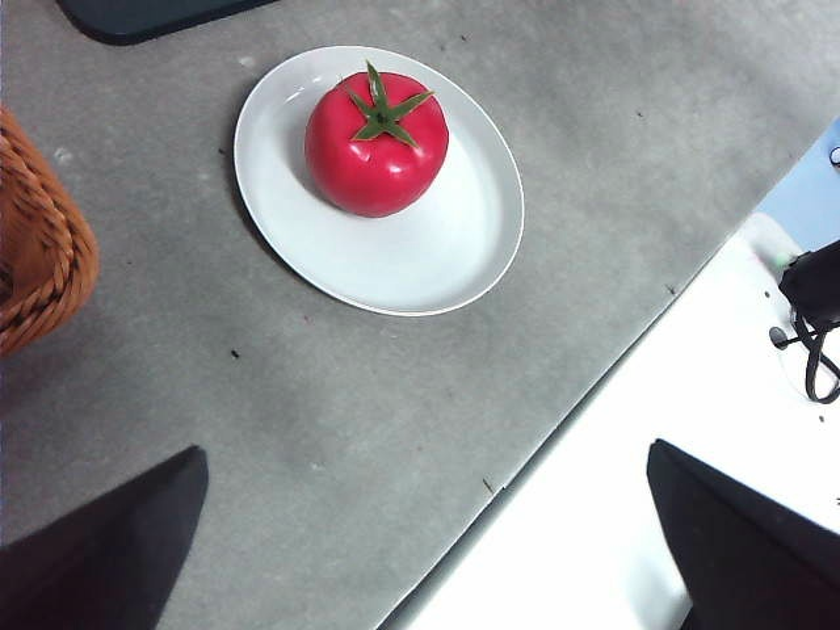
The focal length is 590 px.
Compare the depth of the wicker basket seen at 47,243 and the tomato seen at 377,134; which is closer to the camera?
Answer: The wicker basket sits closer.
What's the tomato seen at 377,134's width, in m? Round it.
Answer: I'd put it at 0.08 m.
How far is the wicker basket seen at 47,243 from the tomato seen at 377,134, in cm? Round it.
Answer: I get 16 cm.
